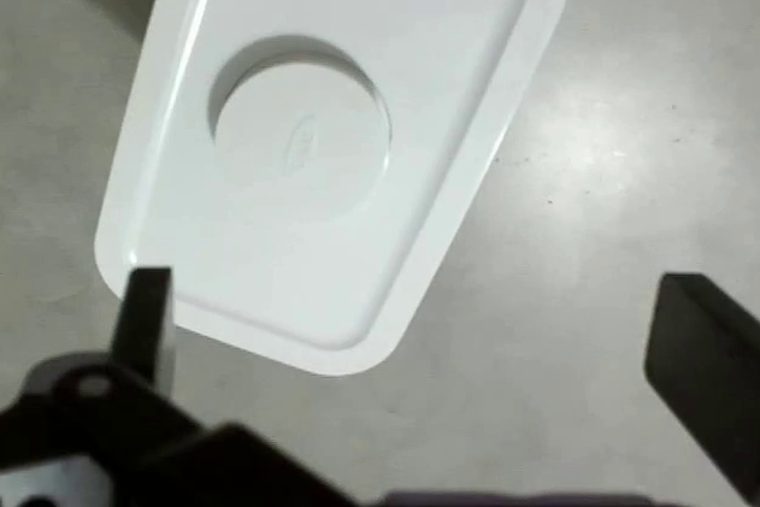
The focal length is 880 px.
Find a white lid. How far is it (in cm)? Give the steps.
Location: (357, 11)
Edges: (143, 43), (491, 162)
Size in pixels = √((491 − 143)² + (162 − 43)²) = 368 px
Physical size ≈ 10.7 cm
Distance from the camera = focal length × physical size / size in pixels = 880 × 10.7 / 368 = 25.6 cm
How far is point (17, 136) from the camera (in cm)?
46.1
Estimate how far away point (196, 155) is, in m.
0.273
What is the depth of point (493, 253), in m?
0.450
